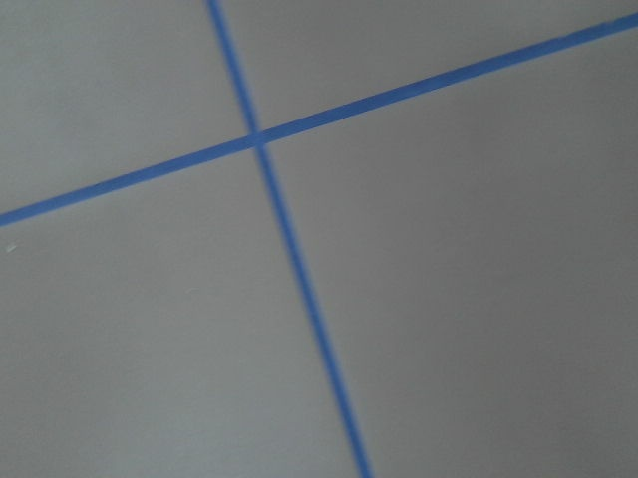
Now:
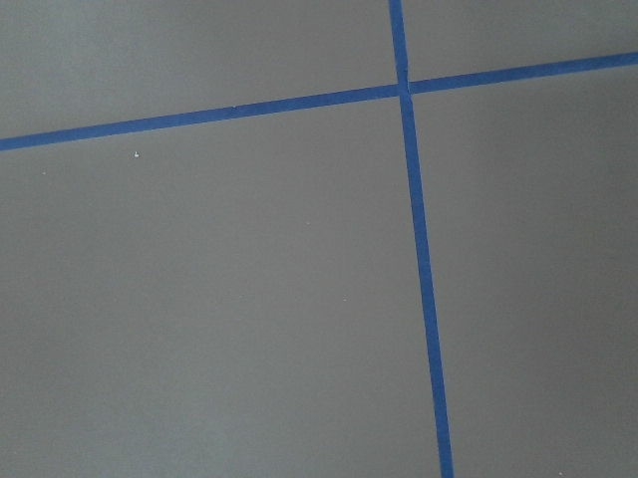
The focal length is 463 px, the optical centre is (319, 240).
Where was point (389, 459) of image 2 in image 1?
out of view
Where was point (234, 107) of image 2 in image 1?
[95, 185]
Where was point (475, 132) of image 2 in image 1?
[335, 171]
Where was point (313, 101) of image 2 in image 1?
[170, 166]
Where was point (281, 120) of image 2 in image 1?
[143, 191]
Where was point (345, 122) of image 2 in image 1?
[205, 182]
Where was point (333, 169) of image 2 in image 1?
[202, 231]
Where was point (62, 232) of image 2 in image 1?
out of view
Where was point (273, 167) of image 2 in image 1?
[143, 239]
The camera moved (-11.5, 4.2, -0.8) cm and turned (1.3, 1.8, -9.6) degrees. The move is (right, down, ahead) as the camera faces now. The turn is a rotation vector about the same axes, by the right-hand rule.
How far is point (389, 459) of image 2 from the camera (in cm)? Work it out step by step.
In image 1: out of view, so can't triangulate
Estimated depth ≈ 37.7 cm
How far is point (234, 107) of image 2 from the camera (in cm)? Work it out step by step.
In image 1: (95, 185)
Lens distortion: small
Without the rotation = (95, 185) rotated by (-1.3, -1.8, 9.6) degrees = (89, 157)
Disparity in x = 89 - 234 = -145 px
Pixels from centre = 89 - 319 = -230 px
Depth = (focal length × move right - pixels from centre × move ahead) / disparity = (463 × (-11.5) - (-230) × (-0.8)) / (-145) = (-5324.5 - 184) / (-145) = -5508.5 / (-145) = 38.0 cm
